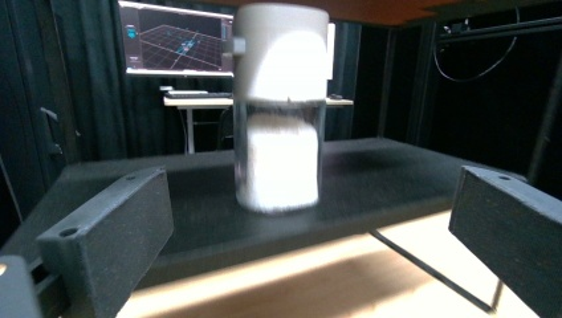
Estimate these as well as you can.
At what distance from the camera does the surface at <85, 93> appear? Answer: 1.71 m
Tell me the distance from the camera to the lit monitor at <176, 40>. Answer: 1.73 m
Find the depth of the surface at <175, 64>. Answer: 1.75 m
